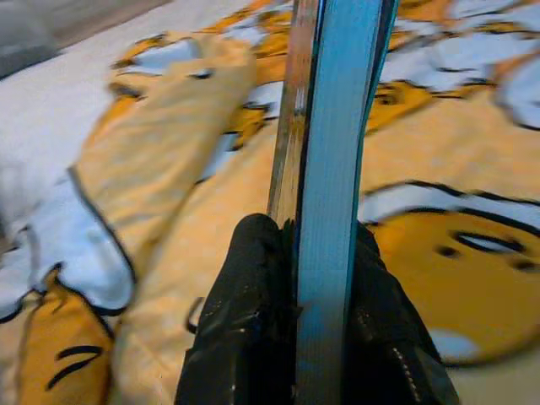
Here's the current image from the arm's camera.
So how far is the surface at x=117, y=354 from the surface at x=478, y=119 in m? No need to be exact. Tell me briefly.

Best guess: 0.37 meters.

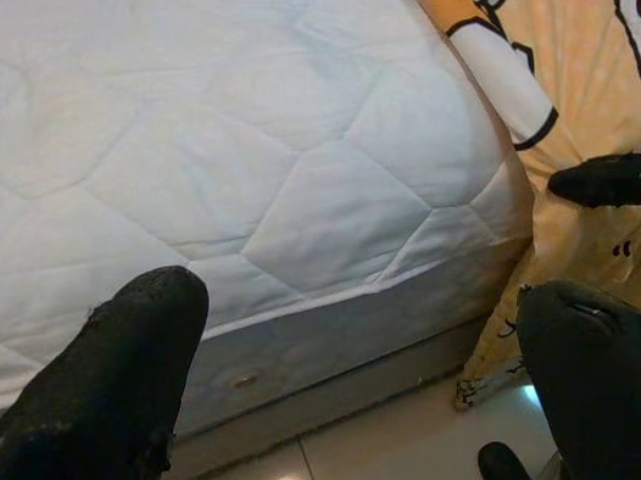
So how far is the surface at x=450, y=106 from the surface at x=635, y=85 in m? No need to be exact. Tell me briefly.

Best guess: 0.15 meters.

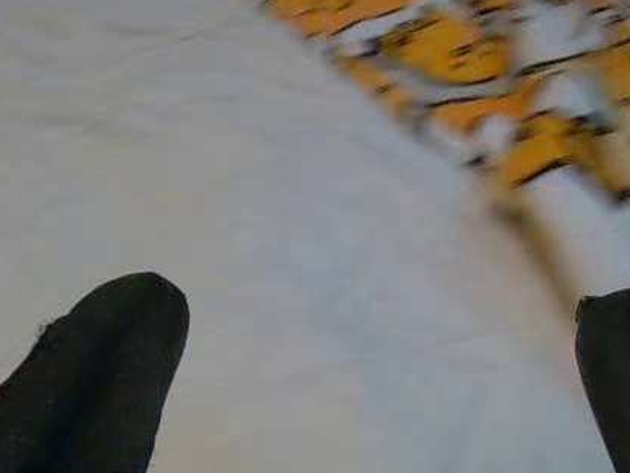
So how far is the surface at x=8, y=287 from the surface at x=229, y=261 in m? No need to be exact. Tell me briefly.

Best guess: 0.14 meters.

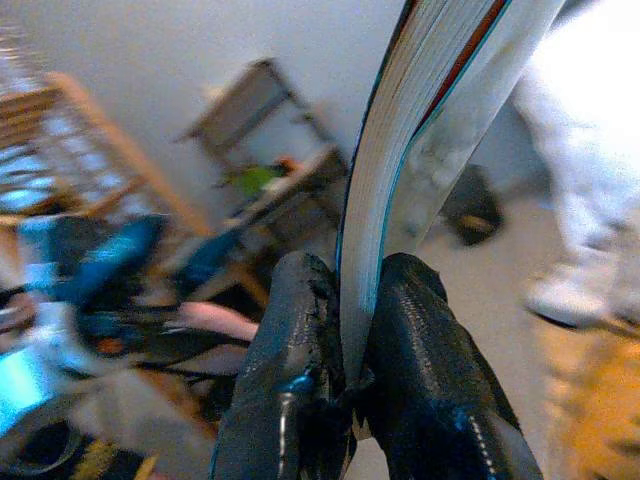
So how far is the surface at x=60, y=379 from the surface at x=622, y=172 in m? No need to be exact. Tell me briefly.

Best guess: 0.59 meters.

